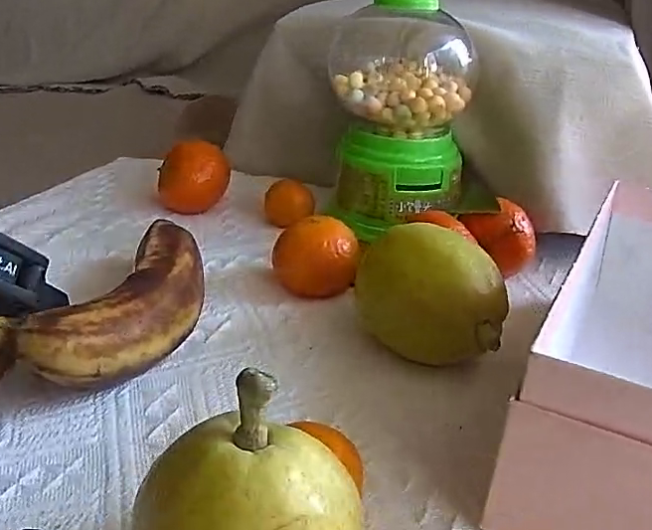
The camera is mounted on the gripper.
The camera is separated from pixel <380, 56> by 0.411 m.
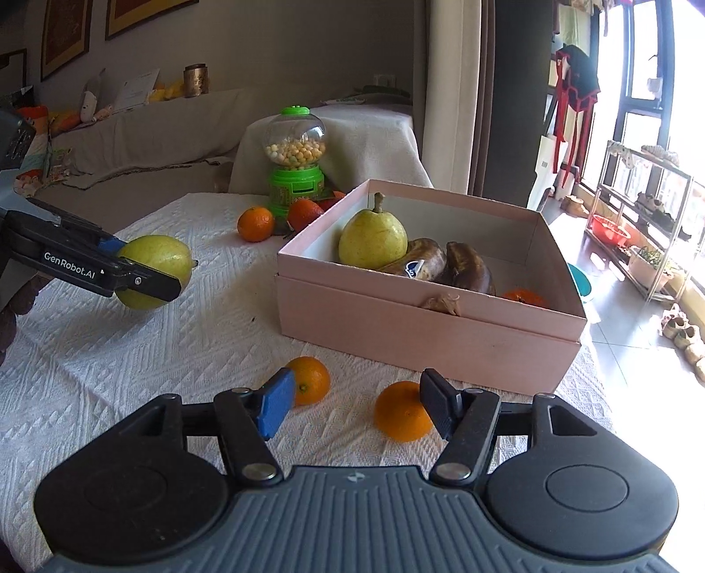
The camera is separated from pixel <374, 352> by 0.215 m.
